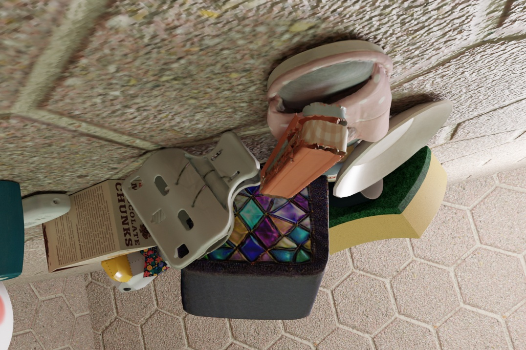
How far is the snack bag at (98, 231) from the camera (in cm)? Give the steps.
Endpoints: (48, 270), (153, 240)
Real size ≈ 16.1 cm
Size in the image = sqrt((153 - 48)^2 + (270 - 240)^2) = 109 px
Focal length ≈ 450 px
Distance = focal length * real size / size in the image = 450 * 16.1 / 109 = 66.5 cm
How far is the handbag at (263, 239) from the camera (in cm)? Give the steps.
Endpoints: (181, 269), (324, 268)
Real size ≈ 19.4 cm
Size in the image = sqrt((324 - 181)^2 + (269 - 268)^2) = 143 px
Distance = focal length * real size / size in the image = 450 * 19.4 / 143 = 61.0 cm
